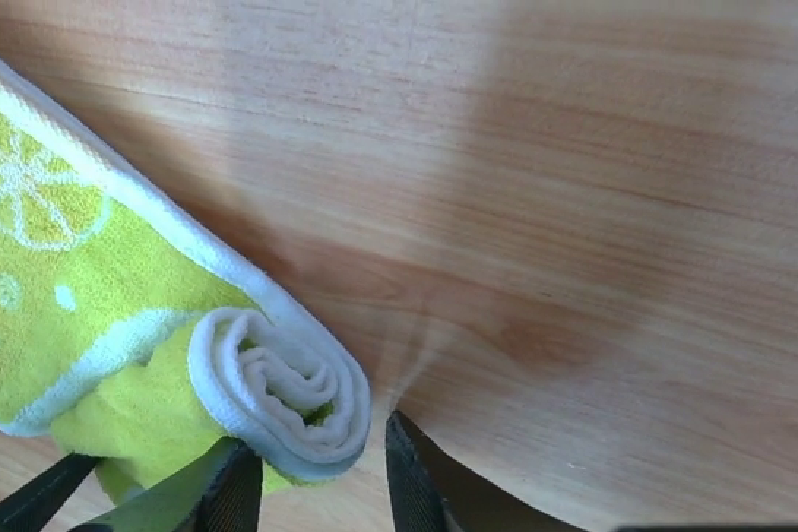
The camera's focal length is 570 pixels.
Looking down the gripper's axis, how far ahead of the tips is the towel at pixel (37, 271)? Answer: About 33 mm.
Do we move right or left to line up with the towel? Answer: Left.
